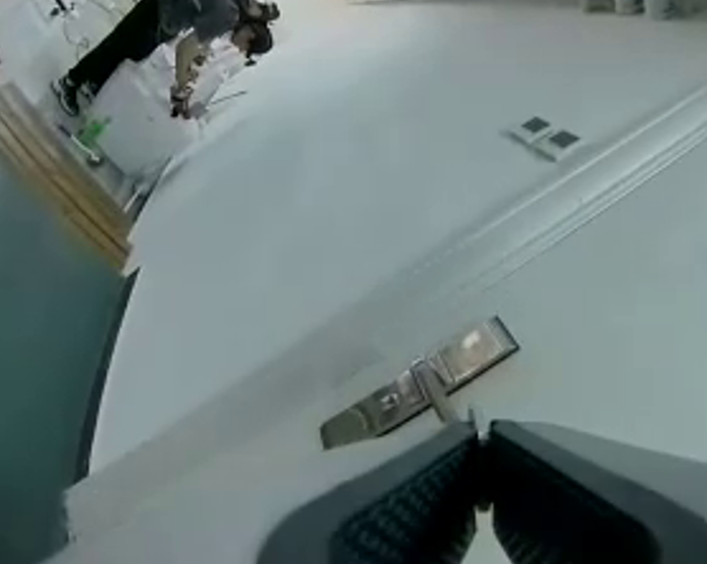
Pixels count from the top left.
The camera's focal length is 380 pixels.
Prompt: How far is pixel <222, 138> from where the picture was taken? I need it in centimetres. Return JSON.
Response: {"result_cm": 243}

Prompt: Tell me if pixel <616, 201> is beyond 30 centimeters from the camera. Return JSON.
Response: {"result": true}

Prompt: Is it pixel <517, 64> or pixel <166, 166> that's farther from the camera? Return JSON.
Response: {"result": "pixel <166, 166>"}

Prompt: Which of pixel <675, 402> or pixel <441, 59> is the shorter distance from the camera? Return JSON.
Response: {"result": "pixel <675, 402>"}

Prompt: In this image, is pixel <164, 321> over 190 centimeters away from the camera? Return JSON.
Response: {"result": false}

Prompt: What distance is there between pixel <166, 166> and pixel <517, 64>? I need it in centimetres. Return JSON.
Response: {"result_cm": 249}

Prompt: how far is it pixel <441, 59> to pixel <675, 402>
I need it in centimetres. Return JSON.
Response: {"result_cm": 157}

